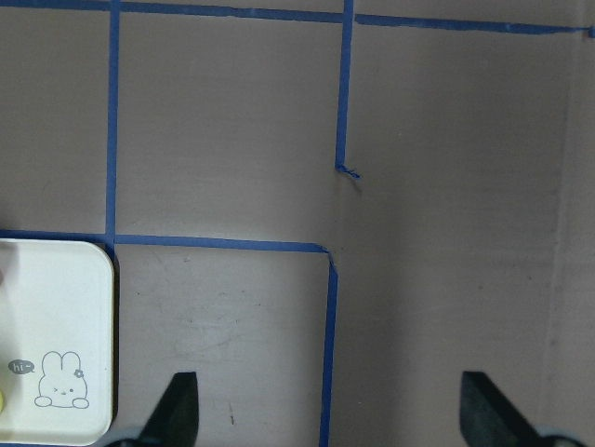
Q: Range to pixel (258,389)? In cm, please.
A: 47.3
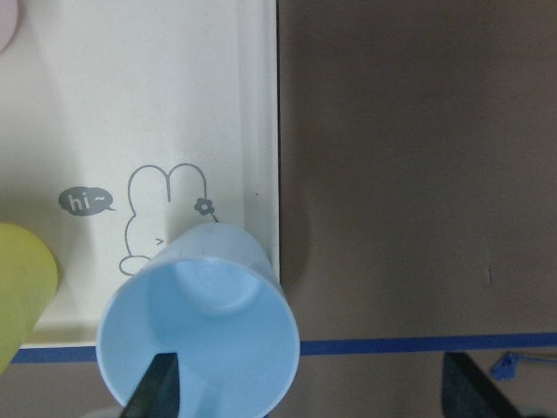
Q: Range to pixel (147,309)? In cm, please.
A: 20.8
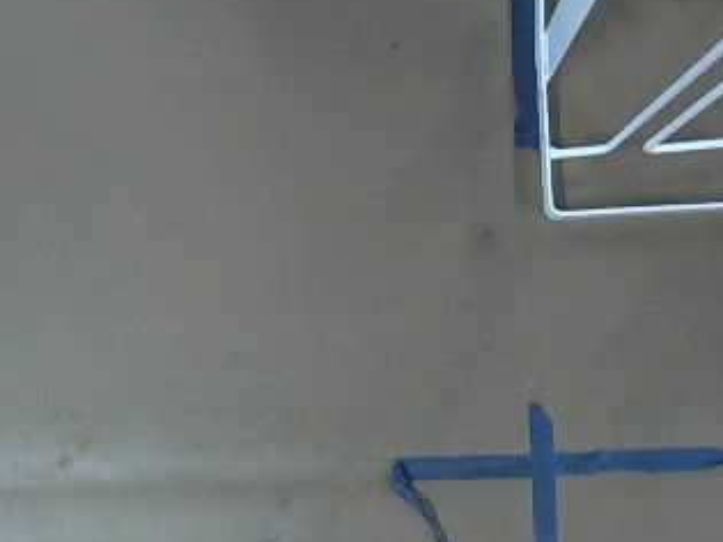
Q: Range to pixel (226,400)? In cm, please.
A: 45.8
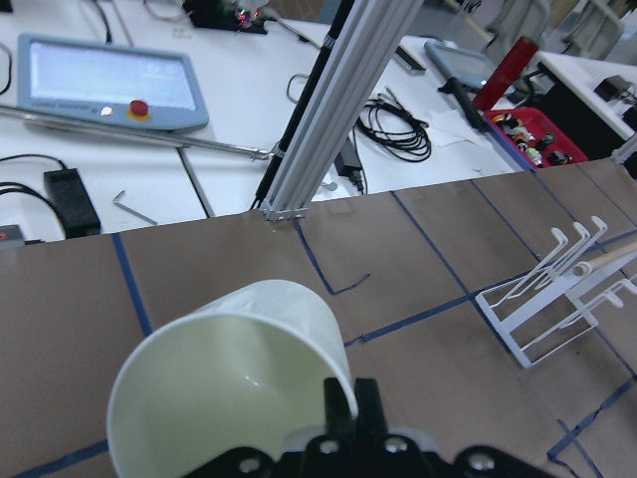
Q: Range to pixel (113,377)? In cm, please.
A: 46.5
